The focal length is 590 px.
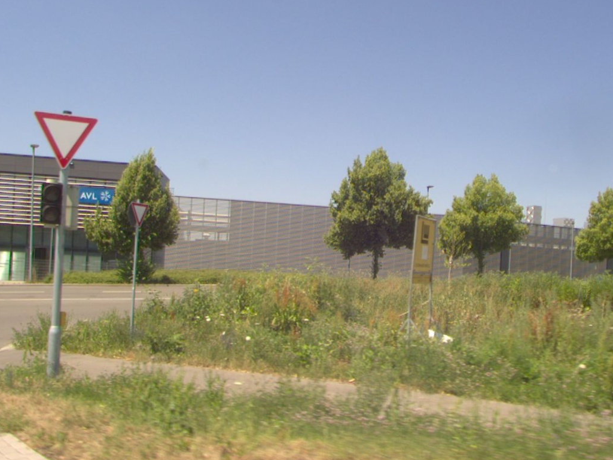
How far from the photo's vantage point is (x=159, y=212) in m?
38.7

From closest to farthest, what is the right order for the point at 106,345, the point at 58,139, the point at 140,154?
the point at 58,139 → the point at 106,345 → the point at 140,154

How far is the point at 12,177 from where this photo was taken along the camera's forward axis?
5794 cm

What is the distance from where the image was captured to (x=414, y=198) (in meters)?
44.1

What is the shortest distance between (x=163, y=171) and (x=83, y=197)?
22049 mm

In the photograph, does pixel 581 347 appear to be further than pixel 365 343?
No

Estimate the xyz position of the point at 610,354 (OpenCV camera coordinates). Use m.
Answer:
(5.03, 1.98, 9.39)

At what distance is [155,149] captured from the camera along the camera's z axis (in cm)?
3990

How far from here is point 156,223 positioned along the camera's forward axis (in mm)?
39091

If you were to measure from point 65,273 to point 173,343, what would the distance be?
1322 inches

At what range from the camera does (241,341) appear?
12.4 metres

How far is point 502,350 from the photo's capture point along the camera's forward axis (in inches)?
399

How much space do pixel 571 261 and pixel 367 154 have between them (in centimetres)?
2778

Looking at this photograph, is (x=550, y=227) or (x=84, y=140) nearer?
(x=84, y=140)

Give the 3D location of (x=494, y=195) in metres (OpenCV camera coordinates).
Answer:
(15.82, -2.73, 48.86)

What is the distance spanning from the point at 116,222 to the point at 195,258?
22.3m

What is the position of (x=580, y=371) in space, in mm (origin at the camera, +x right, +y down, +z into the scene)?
(4579, 2265, 9515)

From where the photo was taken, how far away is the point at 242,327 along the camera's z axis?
13.1 meters

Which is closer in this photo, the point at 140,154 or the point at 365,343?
the point at 365,343

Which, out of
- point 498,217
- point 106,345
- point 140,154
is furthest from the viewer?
point 498,217

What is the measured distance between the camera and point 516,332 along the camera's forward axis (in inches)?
481

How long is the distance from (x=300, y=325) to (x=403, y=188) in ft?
105

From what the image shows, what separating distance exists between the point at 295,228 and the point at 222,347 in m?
49.1
